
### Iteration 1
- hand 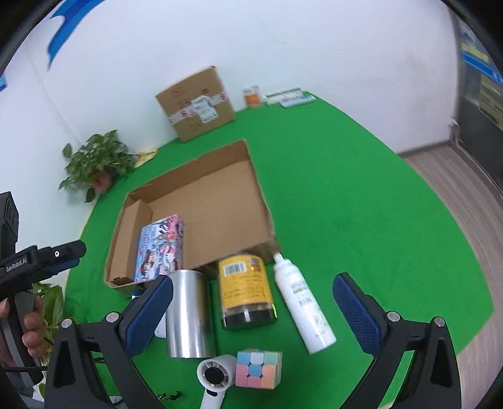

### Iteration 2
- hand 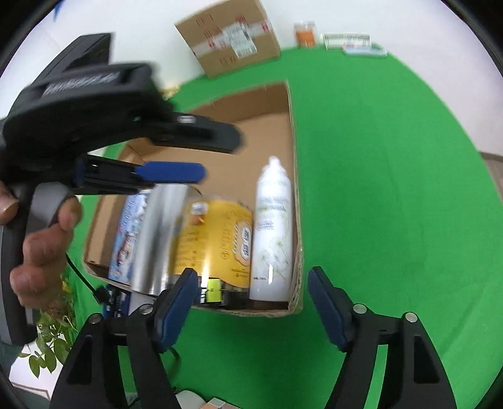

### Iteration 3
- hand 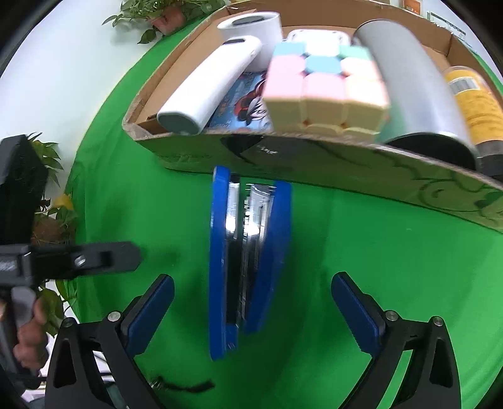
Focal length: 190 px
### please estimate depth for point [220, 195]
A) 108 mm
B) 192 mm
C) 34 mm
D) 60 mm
A

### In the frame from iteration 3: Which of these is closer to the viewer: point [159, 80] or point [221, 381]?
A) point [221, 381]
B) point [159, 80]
A

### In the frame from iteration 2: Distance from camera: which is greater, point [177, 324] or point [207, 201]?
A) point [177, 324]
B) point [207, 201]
B

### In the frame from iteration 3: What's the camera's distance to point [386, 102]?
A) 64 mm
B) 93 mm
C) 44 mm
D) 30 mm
A

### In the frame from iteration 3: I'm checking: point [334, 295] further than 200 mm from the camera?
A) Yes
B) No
B

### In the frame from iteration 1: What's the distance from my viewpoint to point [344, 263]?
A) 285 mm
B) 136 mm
A

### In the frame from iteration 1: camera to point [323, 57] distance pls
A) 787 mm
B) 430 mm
A

